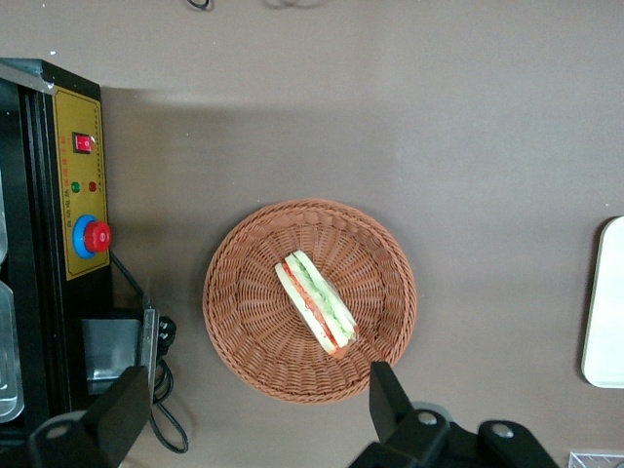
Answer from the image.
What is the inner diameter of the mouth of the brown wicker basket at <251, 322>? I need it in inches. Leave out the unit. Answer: 10.7
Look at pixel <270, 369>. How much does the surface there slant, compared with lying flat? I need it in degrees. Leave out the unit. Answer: 53
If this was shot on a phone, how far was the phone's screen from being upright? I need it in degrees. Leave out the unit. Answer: 82
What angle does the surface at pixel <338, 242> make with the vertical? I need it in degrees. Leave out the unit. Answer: 85
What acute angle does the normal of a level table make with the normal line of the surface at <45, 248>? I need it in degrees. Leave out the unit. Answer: 30
